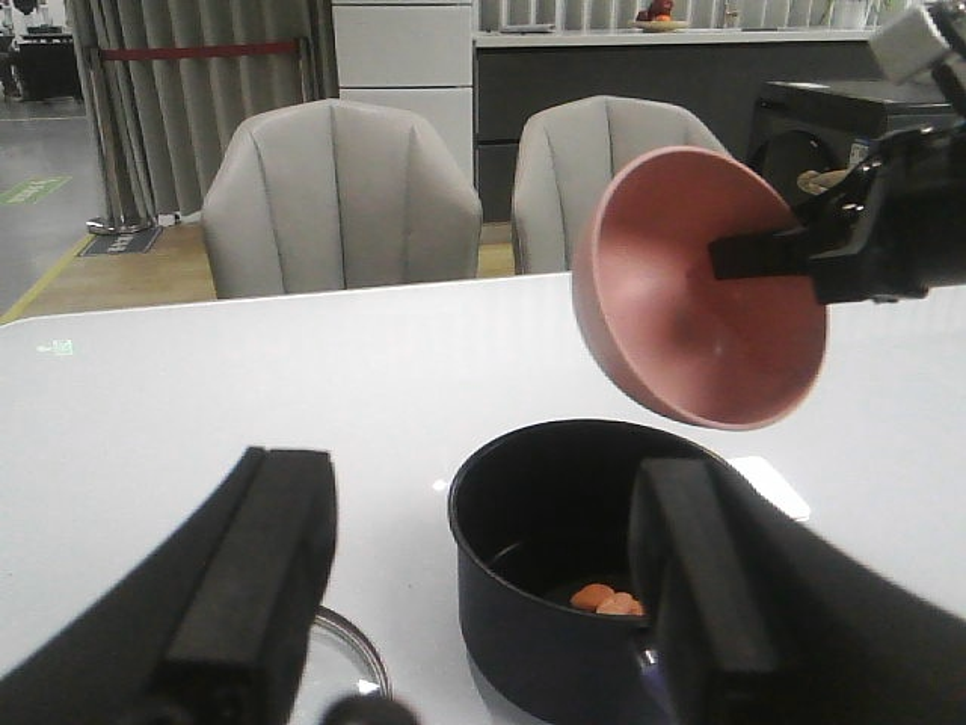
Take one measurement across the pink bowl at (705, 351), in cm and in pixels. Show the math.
Actual size ≈ 13.1 cm
Opposite edges: (647, 153), (739, 428)
Size in the image = √((739 − 647)² + (428 − 153)²) = 290 px
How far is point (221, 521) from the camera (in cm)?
9.3
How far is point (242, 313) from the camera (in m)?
0.85
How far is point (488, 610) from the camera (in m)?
0.36
